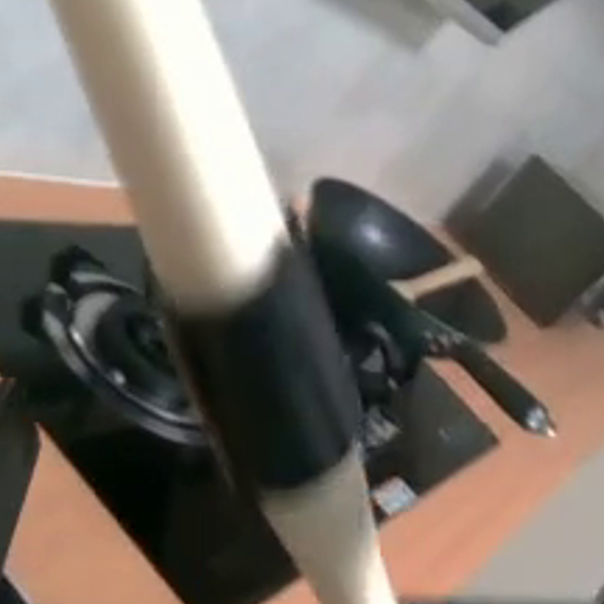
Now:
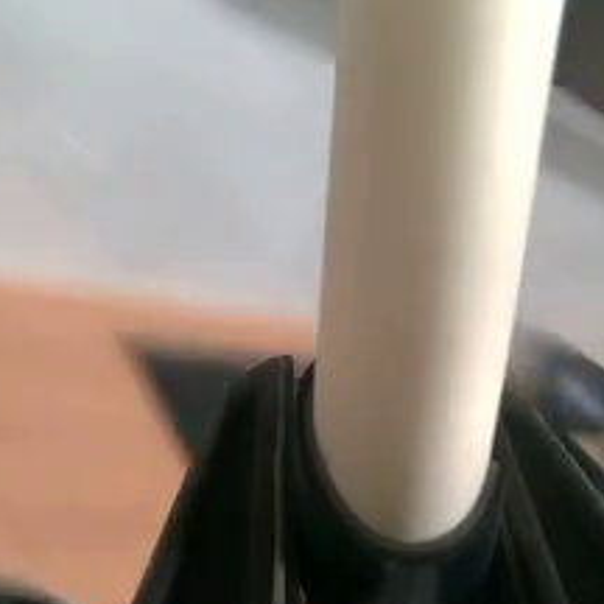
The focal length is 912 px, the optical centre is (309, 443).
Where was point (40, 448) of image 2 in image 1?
out of view
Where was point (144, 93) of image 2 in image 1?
out of view
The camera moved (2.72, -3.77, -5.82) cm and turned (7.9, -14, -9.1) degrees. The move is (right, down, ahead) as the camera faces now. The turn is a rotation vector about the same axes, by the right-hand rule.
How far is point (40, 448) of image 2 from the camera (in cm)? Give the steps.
In image 1: out of view, so can't triangulate
Estimated depth ≈ 68.3 cm
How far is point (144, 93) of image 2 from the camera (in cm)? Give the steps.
In image 1: out of view, so can't triangulate
Estimated depth ≈ 75.1 cm
